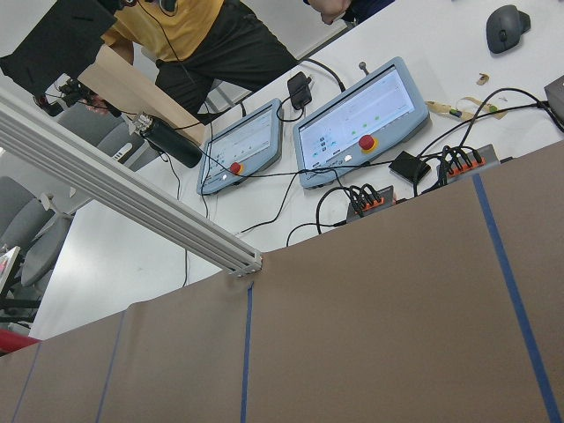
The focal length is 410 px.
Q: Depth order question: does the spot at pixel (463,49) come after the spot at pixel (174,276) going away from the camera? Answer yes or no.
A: No
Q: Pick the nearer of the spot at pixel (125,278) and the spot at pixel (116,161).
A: The spot at pixel (116,161)
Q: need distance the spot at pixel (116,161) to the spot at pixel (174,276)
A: About 59.2cm
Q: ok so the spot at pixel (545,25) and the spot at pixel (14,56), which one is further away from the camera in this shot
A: The spot at pixel (14,56)
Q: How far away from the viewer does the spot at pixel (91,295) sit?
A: About 132.1cm
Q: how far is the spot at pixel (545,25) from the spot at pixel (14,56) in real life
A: About 126.3cm
